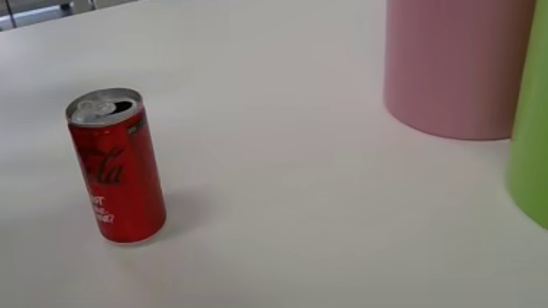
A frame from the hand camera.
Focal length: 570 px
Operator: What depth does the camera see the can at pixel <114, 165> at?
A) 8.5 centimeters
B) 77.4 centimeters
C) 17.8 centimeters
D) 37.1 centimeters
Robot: D)
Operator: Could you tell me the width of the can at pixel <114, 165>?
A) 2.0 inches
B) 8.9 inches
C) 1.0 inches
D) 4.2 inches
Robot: A)
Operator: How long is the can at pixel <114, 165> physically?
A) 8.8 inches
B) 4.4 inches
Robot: B)
